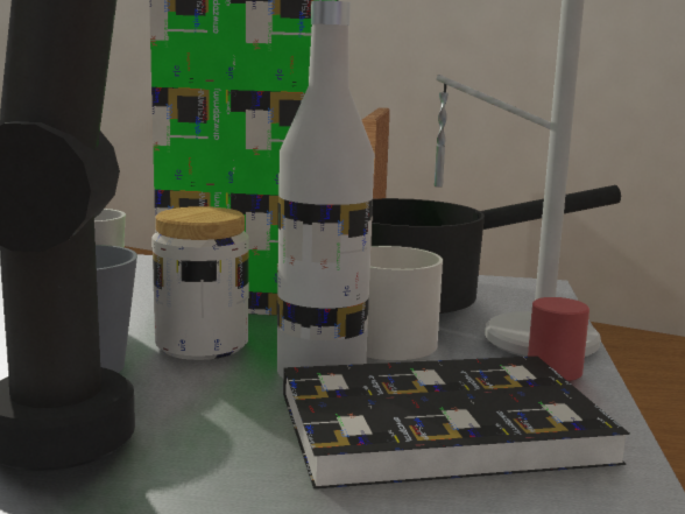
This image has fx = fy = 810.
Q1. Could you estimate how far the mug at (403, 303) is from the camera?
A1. 0.710 m

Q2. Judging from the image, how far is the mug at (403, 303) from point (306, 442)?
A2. 0.205 m

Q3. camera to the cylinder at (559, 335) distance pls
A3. 0.675 m

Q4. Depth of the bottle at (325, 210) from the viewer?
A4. 0.624 m

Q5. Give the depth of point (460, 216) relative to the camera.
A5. 0.958 m

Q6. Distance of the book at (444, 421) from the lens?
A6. 0.549 m

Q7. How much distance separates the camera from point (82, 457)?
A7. 0.518 m

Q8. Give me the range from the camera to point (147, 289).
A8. 0.914 m

